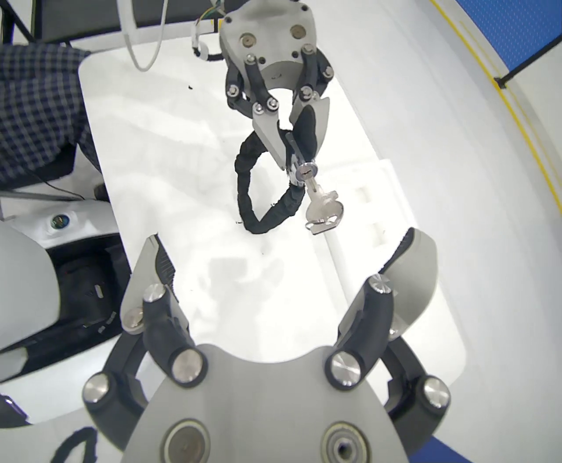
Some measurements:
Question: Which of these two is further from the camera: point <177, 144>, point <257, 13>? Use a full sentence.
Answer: In terms of distance to the camera, between point <177, 144> and point <257, 13> the larger belongs to point <177, 144>.

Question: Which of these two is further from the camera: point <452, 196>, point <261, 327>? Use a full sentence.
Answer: In terms of distance to the camera, between point <452, 196> and point <261, 327> the larger belongs to point <452, 196>.

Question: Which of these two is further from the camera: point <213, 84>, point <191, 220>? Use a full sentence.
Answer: In terms of distance to the camera, between point <213, 84> and point <191, 220> the larger belongs to point <213, 84>.

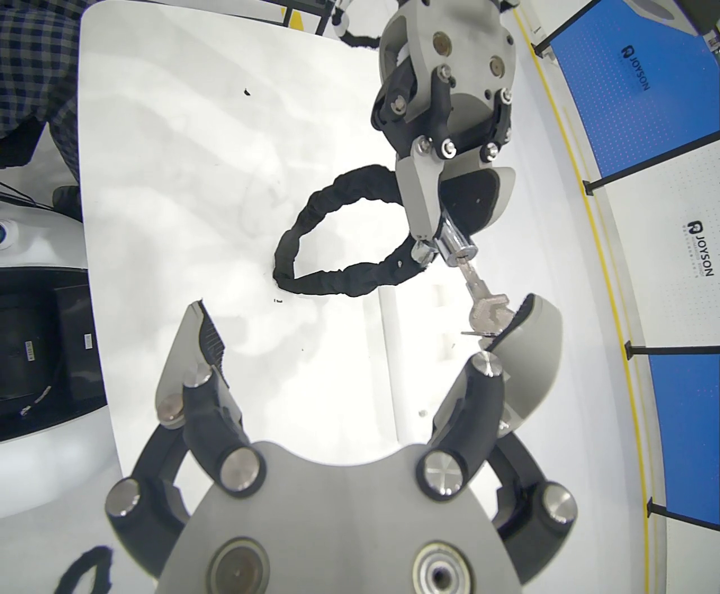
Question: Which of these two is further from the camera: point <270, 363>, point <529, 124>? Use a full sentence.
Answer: In terms of distance to the camera, between point <270, 363> and point <529, 124> the larger belongs to point <529, 124>.

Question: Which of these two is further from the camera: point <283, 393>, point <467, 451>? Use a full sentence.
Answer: In terms of distance to the camera, between point <283, 393> and point <467, 451> the larger belongs to point <283, 393>.

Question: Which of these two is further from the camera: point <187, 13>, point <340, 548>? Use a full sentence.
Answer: In terms of distance to the camera, between point <187, 13> and point <340, 548> the larger belongs to point <187, 13>.

